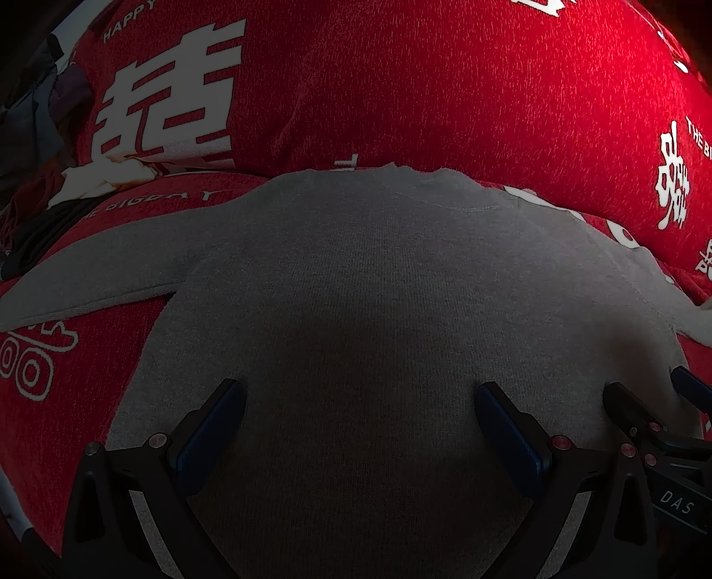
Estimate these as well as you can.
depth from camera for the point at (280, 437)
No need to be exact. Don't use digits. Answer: Four inches
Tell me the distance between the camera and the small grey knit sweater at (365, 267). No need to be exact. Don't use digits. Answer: Six inches
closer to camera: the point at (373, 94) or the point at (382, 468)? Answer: The point at (382, 468)
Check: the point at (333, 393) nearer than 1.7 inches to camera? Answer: No
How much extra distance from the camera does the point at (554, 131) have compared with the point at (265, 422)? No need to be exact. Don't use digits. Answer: Five inches
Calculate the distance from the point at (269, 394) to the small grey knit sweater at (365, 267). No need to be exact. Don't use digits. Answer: Four inches
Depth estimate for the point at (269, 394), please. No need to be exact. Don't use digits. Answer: Four inches
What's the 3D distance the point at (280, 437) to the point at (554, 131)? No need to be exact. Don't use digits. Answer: Sixteen inches
